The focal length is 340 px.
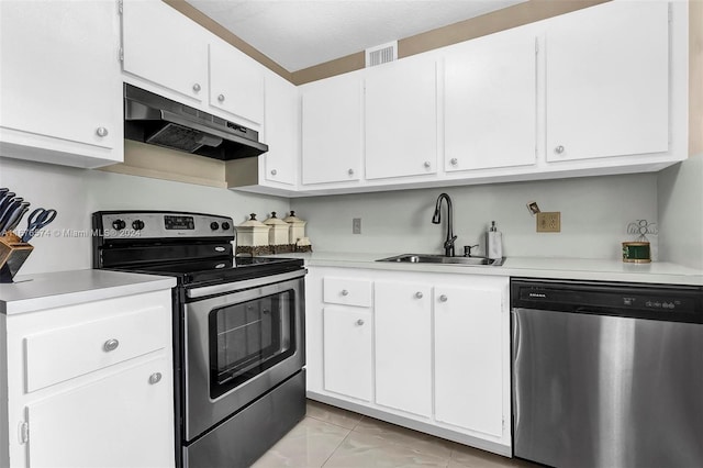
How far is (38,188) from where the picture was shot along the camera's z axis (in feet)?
4.79

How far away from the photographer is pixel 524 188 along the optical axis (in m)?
2.12

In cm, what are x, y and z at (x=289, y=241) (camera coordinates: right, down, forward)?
(-49, 6, 269)

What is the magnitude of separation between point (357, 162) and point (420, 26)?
3.19ft

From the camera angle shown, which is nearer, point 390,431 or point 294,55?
point 390,431

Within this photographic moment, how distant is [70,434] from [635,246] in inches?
95.2

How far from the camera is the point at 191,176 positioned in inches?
83.1

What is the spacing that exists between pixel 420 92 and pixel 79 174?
6.02 feet

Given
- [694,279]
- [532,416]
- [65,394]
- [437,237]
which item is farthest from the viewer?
[437,237]

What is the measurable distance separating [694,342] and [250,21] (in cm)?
272

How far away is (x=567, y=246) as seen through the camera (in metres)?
2.01

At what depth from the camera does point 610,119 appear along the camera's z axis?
162 centimetres

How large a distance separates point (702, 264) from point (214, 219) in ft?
7.88

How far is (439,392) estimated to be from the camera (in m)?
1.73

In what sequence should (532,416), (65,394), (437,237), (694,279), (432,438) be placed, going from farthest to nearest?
(437,237)
(432,438)
(532,416)
(694,279)
(65,394)

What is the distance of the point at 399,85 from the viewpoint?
6.95ft

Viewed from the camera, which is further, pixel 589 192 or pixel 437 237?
pixel 437 237

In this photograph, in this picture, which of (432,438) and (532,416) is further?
(432,438)

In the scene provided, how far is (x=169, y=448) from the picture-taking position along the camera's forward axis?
130cm

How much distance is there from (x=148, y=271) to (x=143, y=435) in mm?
619

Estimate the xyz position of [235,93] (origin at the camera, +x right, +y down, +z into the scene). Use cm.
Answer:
(-68, -82, 200)

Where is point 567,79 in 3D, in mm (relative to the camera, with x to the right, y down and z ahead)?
(1066, -762, 1684)

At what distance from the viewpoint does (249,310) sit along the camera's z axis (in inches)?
65.6
